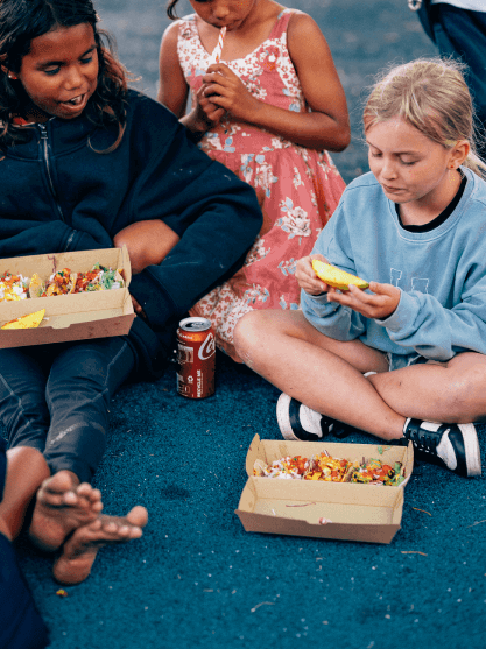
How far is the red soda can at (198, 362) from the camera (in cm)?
335.5
